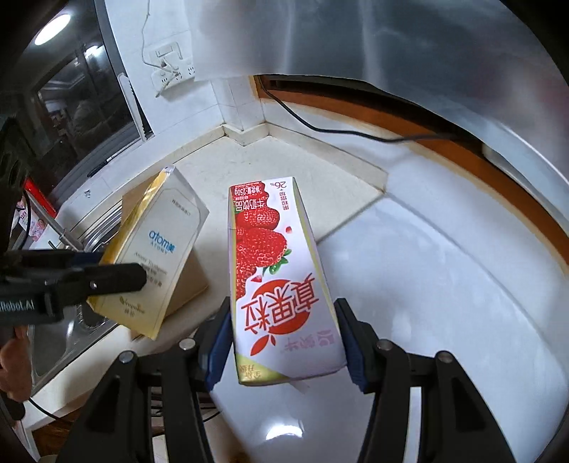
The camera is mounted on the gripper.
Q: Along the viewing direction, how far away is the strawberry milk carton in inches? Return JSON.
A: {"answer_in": 3.9}
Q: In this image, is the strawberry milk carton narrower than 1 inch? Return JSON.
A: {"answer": false}
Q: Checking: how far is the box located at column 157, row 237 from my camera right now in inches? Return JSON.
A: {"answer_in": 5.4}
